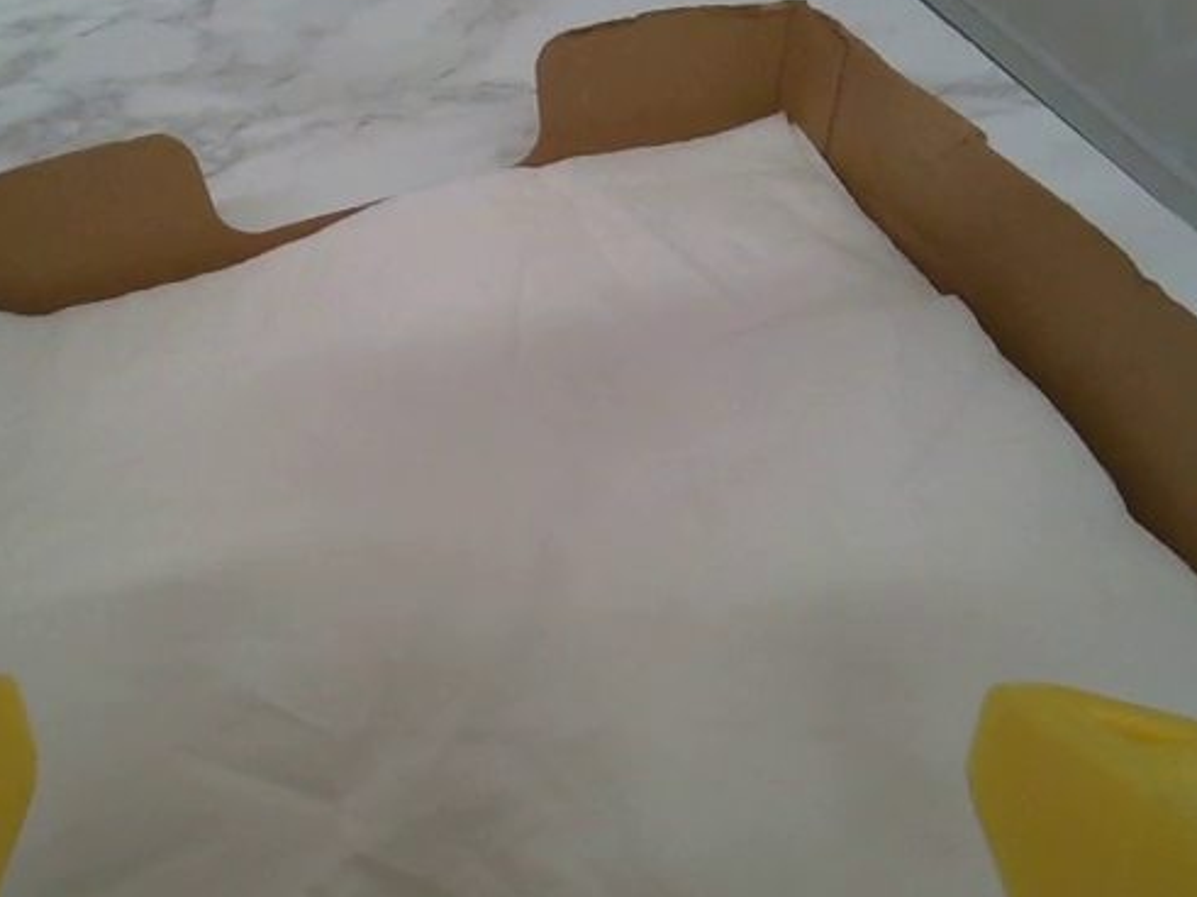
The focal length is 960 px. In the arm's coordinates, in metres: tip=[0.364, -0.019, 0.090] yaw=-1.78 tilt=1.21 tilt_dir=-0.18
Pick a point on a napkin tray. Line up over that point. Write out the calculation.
Napkin tray: at (32, 230)
Spot straight below the gripper: (530, 891)
Gap right in the picture ≈ -0.104 m
Gap up in the picture ≈ 0.123 m
Picture right, in the arm's axes = (cos(yaw), sin(yaw)) = (cos(-1.78), sin(-1.78)) = (-0.208, -0.978)
Picture up, in the arm's axes = (-sin(yaw), cos(yaw)) = (0.978, -0.208)
Move = gap right × picture right + gap up × picture up = -0.104 × (-0.208, -0.978) + 0.123 × (0.978, -0.208) = (0.142, 0.076) m
Target = tip + move = (0.364, -0.019) + (0.142, 0.076) = (0.506, 0.057) m
Distance to move = √(0.142² + 0.076²) = 0.161 m
Lined up before moving (within 0.02 m)? 0.161 ≥ 0.02, so no
